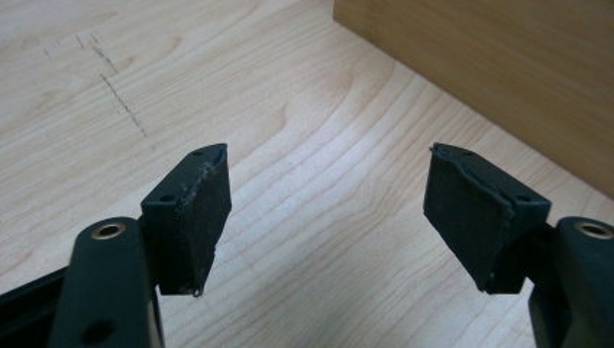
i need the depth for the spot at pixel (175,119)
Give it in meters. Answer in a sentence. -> The range from the camera to the spot at pixel (175,119) is 0.171 meters.
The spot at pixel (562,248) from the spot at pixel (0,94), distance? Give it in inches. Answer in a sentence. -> A string stretched from the spot at pixel (562,248) to the spot at pixel (0,94) would measure 10.4 inches.
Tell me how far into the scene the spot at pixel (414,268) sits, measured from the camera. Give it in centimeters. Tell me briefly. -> The spot at pixel (414,268) sits 12.9 centimeters from the camera.
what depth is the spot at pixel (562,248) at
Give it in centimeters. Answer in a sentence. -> In camera coordinates, the spot at pixel (562,248) has a depth of 6.4 centimeters.
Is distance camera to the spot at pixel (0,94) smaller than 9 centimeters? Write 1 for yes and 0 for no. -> 0
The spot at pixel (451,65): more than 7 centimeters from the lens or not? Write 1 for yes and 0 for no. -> 1
